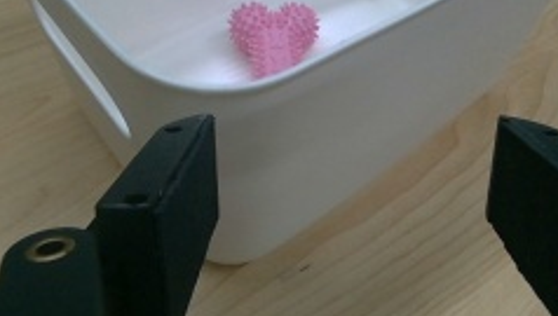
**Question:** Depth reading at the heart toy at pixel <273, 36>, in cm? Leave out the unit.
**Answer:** 31.0

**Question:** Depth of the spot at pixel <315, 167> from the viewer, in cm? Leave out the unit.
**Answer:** 20.6

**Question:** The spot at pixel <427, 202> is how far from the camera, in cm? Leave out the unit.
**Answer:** 29.1

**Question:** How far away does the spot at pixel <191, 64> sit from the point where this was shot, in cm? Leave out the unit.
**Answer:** 33.2

